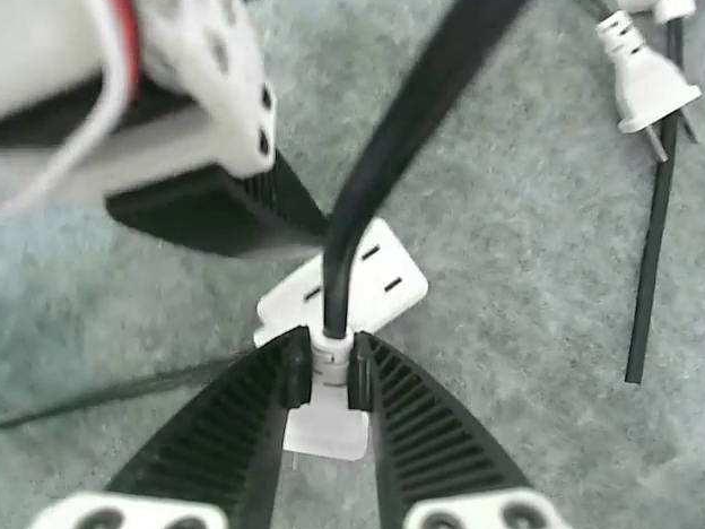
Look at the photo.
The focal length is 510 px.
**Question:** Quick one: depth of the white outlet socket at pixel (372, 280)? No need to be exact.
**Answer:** Roughly 17 cm from the viewpoint.

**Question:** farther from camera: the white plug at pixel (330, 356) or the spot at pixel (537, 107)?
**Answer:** It's the spot at pixel (537, 107).

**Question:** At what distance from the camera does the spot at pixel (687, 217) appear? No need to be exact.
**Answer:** Approximately 19 cm.

